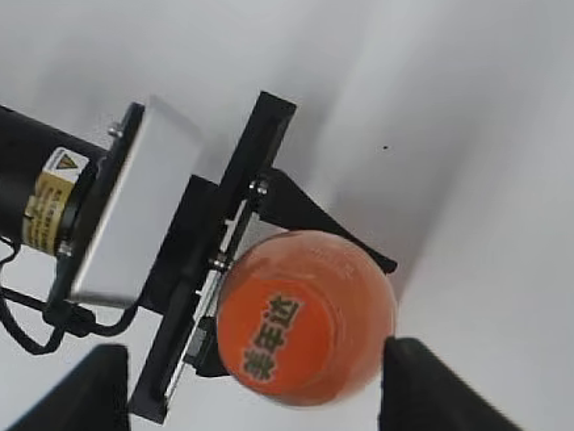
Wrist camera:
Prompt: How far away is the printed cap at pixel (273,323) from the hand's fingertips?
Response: The distance separating the printed cap at pixel (273,323) from the fingertips is 3.9 cm.

